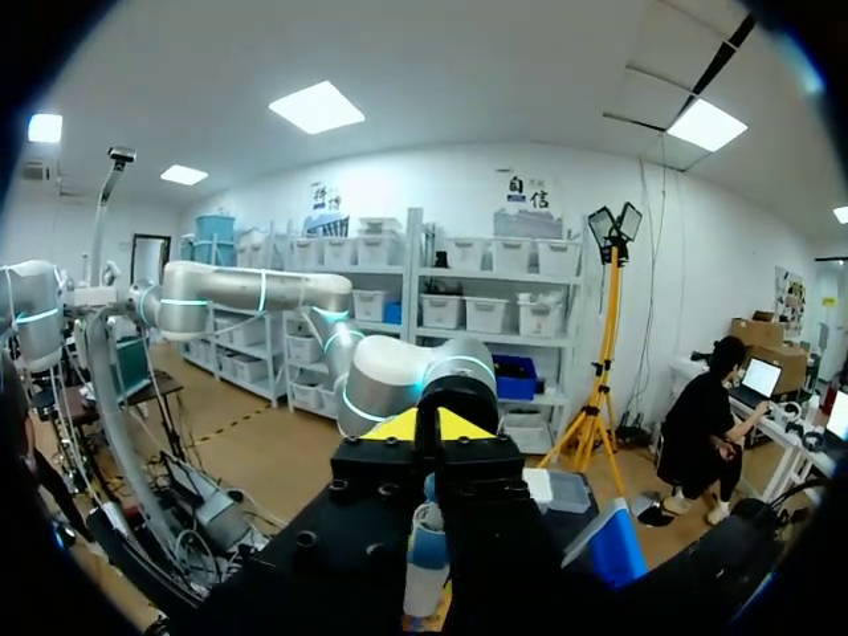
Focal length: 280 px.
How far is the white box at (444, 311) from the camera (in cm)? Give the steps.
Real size ≈ 26.6 cm
Endpoints: (423, 310), (461, 313)
Size in the image = √((461 - 423)² + (313 - 310)²) = 38 px
Depth = focal length · real size / size in the image = 280 · 26.6 / 38 = 196.0 cm
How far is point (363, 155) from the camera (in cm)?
252.0
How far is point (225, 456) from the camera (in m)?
1.43
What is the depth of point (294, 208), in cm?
276.8
